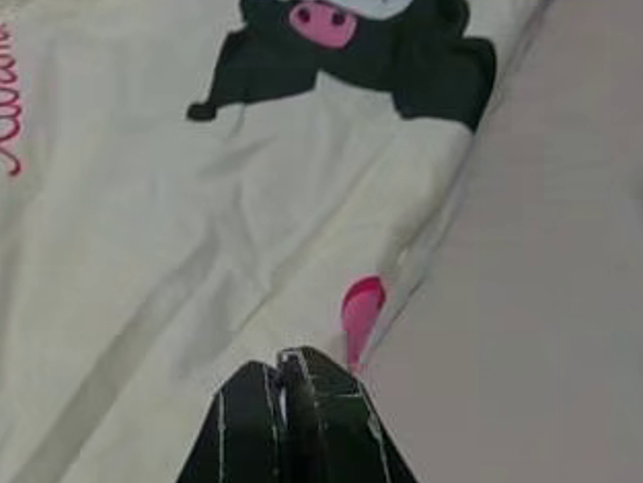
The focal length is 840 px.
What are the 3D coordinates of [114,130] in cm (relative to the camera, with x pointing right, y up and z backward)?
(-11.2, 6.0, -45.9)

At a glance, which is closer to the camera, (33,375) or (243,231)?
(33,375)

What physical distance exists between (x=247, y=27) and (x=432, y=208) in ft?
0.53

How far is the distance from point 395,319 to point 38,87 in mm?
240

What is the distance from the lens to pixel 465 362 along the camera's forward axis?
0.46 m

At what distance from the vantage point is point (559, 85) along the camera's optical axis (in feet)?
1.92

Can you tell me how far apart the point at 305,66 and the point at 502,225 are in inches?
5.80

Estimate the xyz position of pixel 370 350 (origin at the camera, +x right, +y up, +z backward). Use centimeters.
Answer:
(2.6, -5.9, -45.2)

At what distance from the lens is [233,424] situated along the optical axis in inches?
3.45

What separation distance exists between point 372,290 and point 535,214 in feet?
0.45

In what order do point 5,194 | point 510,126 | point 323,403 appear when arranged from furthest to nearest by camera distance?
point 510,126, point 5,194, point 323,403

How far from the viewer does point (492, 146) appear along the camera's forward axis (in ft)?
1.79

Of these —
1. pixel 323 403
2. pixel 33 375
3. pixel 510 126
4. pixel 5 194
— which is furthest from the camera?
pixel 510 126

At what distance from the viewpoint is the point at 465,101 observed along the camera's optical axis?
504 millimetres

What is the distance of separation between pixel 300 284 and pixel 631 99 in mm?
282

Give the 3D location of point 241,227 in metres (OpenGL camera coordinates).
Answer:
(-0.040, 0.006, -0.429)

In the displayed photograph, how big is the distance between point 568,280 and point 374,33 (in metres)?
0.18

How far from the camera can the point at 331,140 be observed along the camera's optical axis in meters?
0.47

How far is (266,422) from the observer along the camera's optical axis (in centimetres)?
8.8

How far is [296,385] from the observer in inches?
3.66

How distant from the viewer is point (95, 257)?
0.41 m

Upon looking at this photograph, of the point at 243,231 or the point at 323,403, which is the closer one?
the point at 323,403

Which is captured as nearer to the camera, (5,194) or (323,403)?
(323,403)
